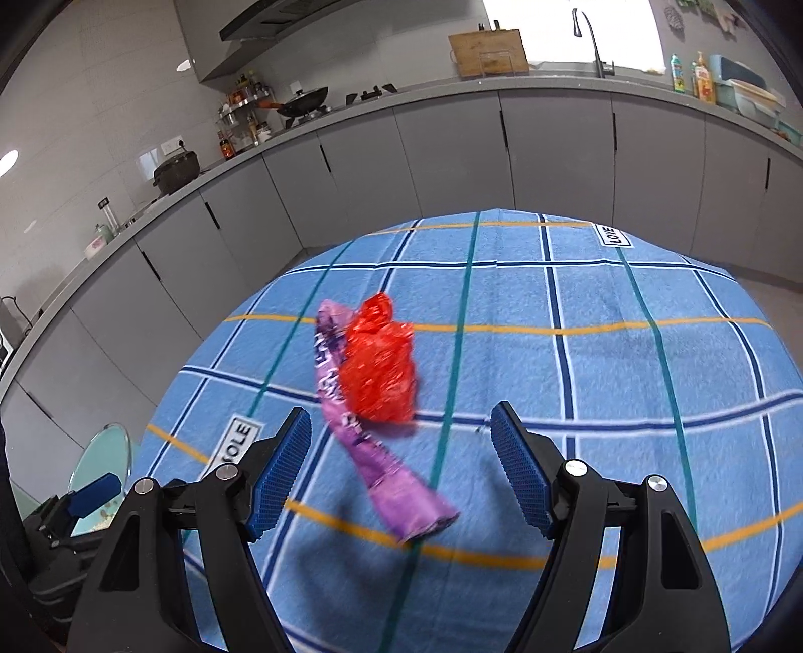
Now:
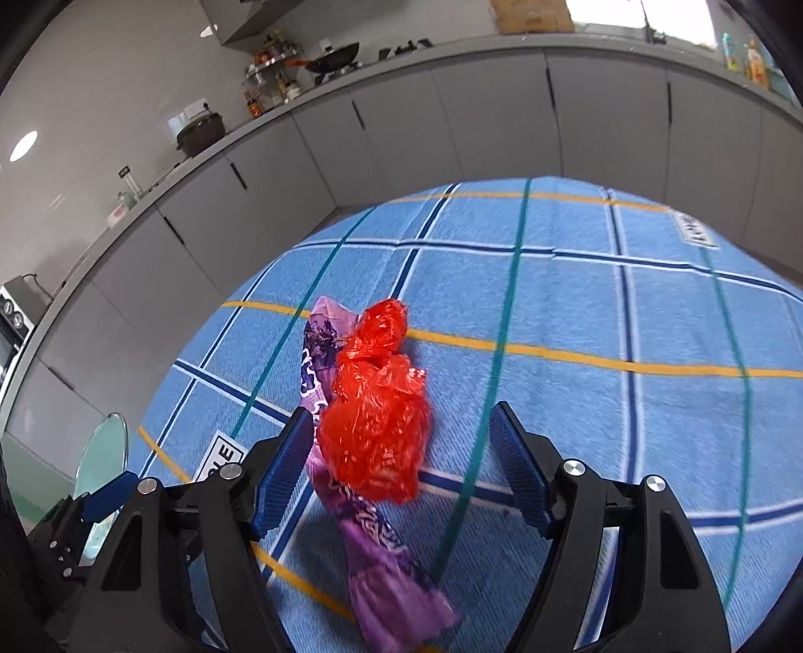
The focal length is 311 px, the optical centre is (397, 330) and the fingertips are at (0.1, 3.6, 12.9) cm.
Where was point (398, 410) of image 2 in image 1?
[397, 350]
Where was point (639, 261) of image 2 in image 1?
[564, 263]
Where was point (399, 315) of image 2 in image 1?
[389, 303]
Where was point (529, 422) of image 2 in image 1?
[486, 372]
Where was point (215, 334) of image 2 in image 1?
[223, 342]
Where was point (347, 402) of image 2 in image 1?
[358, 353]
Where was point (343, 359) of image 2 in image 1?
[350, 333]
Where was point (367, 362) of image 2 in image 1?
[368, 333]
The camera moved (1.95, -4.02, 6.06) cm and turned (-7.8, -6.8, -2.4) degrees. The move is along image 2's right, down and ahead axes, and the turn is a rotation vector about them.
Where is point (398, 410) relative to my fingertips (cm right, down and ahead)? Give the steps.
Same point in image 1: (397, 350)
Lens distortion: small
With the camera's turn undone = (397, 350) rotated by (7.8, 6.8, 2.4) degrees = (434, 308)
Parallax in y = 308 - 410 = -102 px
Pixels from centre = 308 - 330 = -22 px
Depth = (focal length * move down - pixels from centre * move ahead) / parallax = (311 * (-4.02) - (-22) * 6.06) / (-102) = (-1250.22 - (-133.32)) / (-102) = -1116.9 / (-102) = 11.0 cm
Right of the camera = (x - centre x) * depth / focal length = (398 - 397) * 11.0 / 311 = 0.0 cm
Down from the camera = (y - centre y) * depth / focal length = (410 - 330) * 11.0 / 311 = 2.8 cm
Offset = (right, down, depth) - fingertips = (0.0, 2.8, 11.0) - (0.1, 3.6, 12.9) = (-0.1, -0.8, -1.9) cm
Between the fingers? maybe
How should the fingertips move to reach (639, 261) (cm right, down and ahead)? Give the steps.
Same point in image 1: (564, 263)
Lens distortion: too large to triangulate
Estimated depth ~ 15.9 cm
Right of the camera ~ 16.4 cm
Down from the camera ~ -4.6 cm
Offset = (right, down, depth) - fingertips = (16.4, -4.6, 15.9) - (0.1, 3.6, 12.9) = (16.3, -8.2, 3.0) cm
Between the fingers? no
